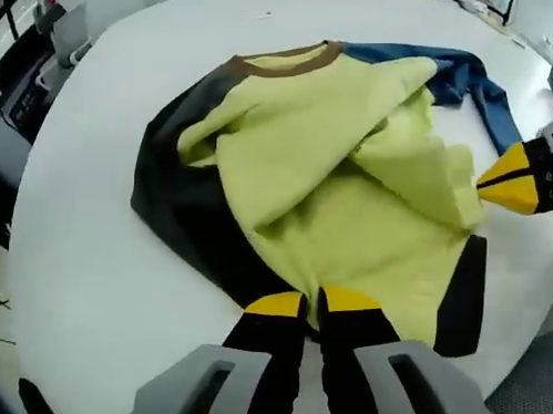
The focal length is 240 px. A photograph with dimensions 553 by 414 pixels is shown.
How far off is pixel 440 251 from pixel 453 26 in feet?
2.316

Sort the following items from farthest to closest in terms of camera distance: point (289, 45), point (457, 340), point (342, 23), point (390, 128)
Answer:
point (342, 23)
point (289, 45)
point (390, 128)
point (457, 340)

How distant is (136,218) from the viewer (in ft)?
0.510

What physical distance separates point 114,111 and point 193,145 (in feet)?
0.562

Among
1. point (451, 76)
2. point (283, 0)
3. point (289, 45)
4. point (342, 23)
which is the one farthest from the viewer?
point (283, 0)

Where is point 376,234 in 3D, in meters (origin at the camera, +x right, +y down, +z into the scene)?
(0.059, 0.017, 0.131)

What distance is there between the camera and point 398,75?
0.165 m

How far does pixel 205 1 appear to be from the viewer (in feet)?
1.444

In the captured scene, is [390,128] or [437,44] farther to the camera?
[437,44]

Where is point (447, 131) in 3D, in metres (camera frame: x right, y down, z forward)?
(0.164, -0.070, 0.174)

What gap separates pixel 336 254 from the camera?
0.418 feet

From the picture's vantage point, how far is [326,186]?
14.6 cm

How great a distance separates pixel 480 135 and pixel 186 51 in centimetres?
40.0

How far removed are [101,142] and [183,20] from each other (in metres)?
0.372

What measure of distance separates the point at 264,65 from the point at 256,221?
0.593ft

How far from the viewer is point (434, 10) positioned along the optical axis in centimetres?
43.6

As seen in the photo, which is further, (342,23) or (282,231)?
(342,23)

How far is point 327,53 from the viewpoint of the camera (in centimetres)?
22.0

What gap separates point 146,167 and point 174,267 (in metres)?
0.070

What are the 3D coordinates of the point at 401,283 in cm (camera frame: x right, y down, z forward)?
(7.2, 4.7, 12.0)

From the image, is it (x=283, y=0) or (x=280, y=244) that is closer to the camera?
(x=280, y=244)

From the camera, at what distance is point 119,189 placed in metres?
0.169

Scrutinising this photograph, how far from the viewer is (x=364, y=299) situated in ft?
0.285
